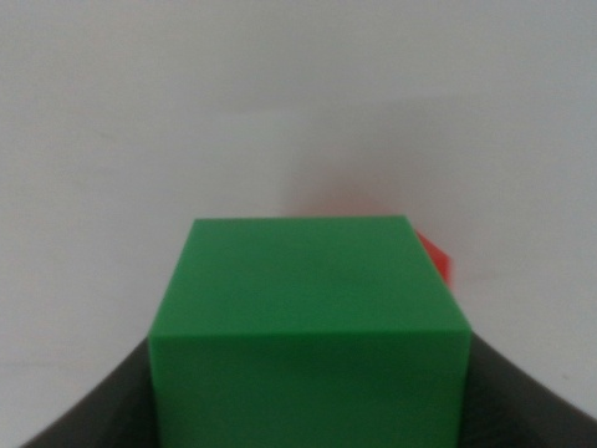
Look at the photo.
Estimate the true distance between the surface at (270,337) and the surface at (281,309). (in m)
About 0.010m, straight-line.
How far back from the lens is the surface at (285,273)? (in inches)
Estimated at 4.9in.
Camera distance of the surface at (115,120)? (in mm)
About 202mm from the camera.
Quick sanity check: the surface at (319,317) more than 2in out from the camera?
Yes.
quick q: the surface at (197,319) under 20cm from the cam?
Yes.
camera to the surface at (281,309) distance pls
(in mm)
Around 108mm.
